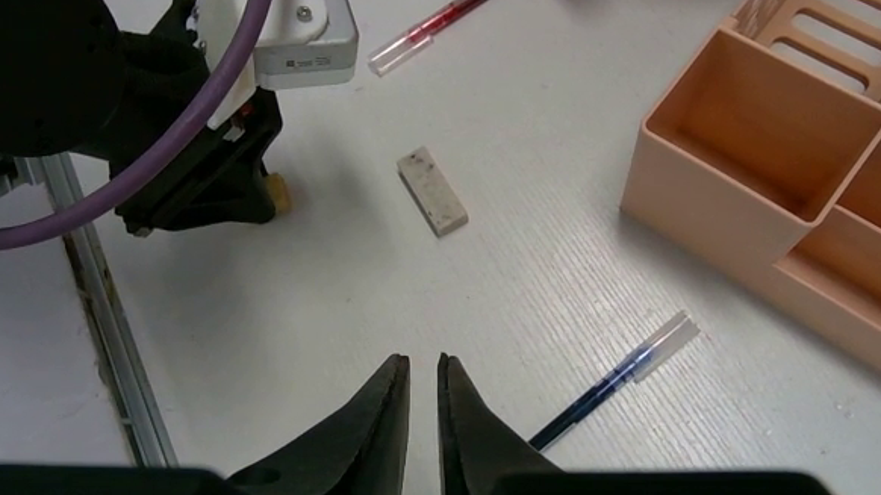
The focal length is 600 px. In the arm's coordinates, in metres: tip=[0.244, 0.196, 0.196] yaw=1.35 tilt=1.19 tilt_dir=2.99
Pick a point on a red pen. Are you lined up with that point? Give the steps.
Red pen: at (415, 38)
Going straight down, the gripper lands at: (488, 434)
Error right in the image ≈ -0.046 m
Error up in the image ≈ 0.259 m
Image right, in the arm's axes = (cos(yaw), sin(yaw)) = (cos(1.35), sin(1.35)) = (0.219, 0.976)
Image up, in the arm's axes = (-sin(yaw), cos(yaw)) = (-0.976, 0.219)
Move = error right * image right + error up * image up = -0.046 * (0.219, 0.976) + 0.259 * (-0.976, 0.219) = (-0.263, 0.012) m
Goal = tip + move = (0.244, 0.196) + (-0.263, 0.012) = (-0.019, 0.208) m
Length of the move = sqrt((-0.263)^2 + 0.012^2) = 0.263 m
Lined up (within 0.02 m)? 0.263 >= 0.02, so no
